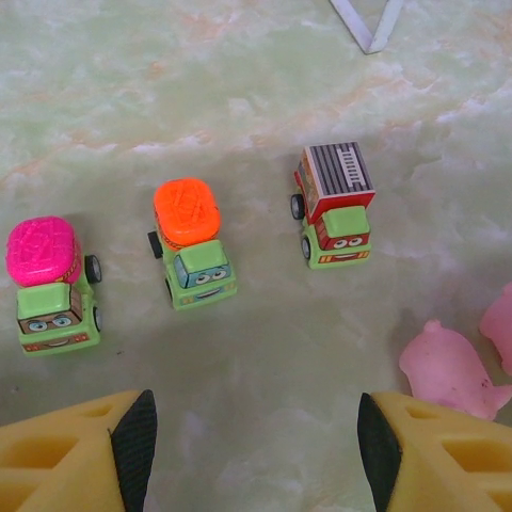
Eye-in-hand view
Prompt: does the gripper's pointing line pass within 3.9 centimetres of the pig at pixel (442,365)
Reply YES or NO.
Response: NO

Prompt: How far ahead of your fingertips is the pig at pixel (442,365), counting only the way the gripper faces? Give it in cm.
Response: 5.6 centimetres

